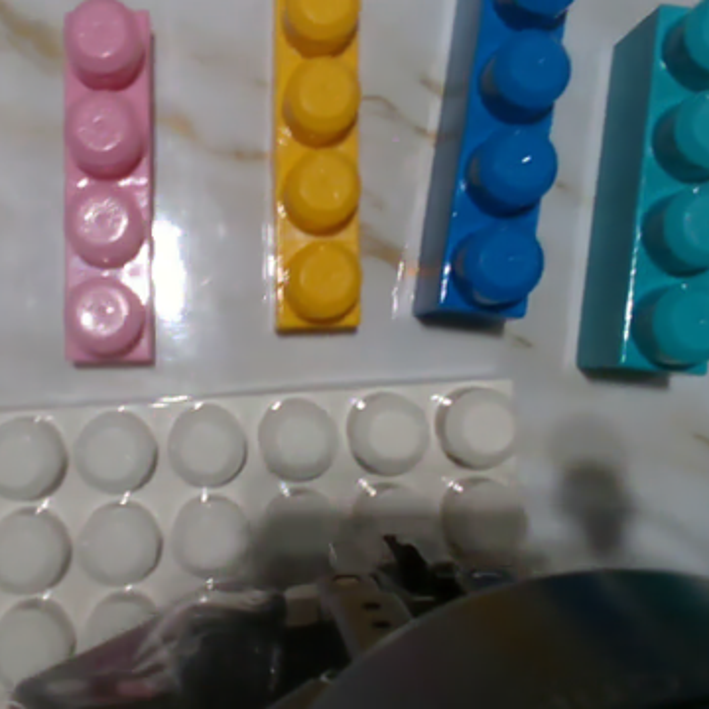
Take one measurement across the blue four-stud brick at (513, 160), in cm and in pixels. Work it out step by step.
True span ≈ 3.3 cm
Endpoints: (461, 153), (556, 167)
Span in the image = sqrt((556 - 461)^2 + (167 - 153)^2) = 96 px
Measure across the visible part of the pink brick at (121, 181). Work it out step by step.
True span ≈ 3.1 cm
Endpoints: (66, 182), (153, 181)
Span in the image = sqrt((153 - 66)^2 + (182 - 181)^2) = 87 px
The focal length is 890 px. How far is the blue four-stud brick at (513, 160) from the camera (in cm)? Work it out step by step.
Distance from the camera = focal length * true span / span in the image = 890 * 3.3 / 96 = 30.6 cm
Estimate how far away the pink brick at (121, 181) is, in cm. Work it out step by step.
Distance from the camera = focal length * true span / span in the image = 890 * 3.1 / 87 = 31.7 cm
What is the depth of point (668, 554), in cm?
34.6
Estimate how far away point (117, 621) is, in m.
0.31
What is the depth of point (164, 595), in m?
0.32
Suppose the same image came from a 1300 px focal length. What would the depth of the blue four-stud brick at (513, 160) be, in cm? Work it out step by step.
Distance from the camera = focal length * true span / span in the image = 1300 * 3.3 / 96 = 44.7 cm
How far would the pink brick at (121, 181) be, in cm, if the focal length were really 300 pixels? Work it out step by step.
Distance from the camera = focal length * true span / span in the image = 300 * 3.1 / 87 = 10.7 cm
